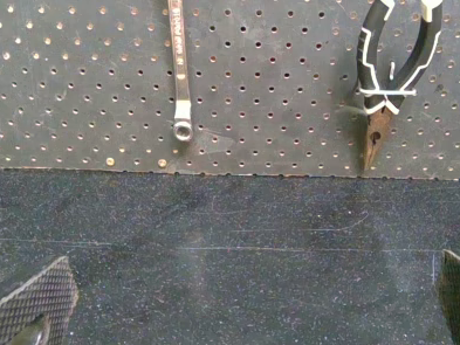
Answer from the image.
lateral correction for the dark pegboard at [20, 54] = left
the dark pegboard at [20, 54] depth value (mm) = 332
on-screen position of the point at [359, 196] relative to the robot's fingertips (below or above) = above
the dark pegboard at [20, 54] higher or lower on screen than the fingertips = higher
